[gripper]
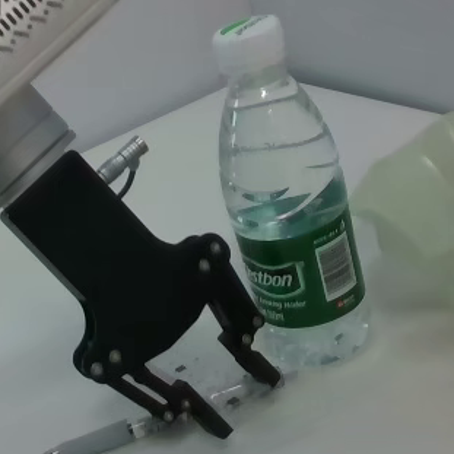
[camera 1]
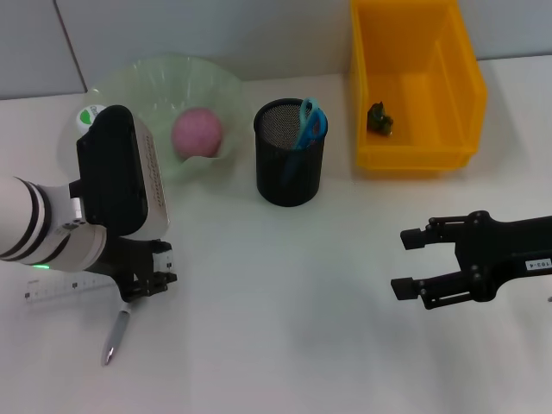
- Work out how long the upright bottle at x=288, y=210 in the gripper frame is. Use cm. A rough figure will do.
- 18 centimetres
